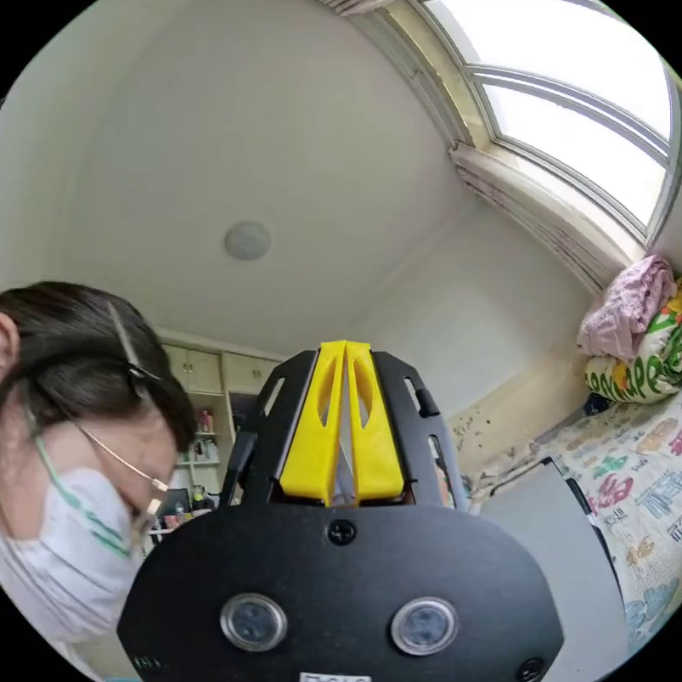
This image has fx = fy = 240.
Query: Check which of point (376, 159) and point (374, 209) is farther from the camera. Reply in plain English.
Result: Point (374, 209) is deeper.
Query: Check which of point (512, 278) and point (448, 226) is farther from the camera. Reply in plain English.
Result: Point (448, 226) is deeper.
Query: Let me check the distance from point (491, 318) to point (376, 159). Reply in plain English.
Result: ~8.6 feet
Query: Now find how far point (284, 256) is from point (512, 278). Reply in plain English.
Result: Roughly 10.8 feet in a straight line.
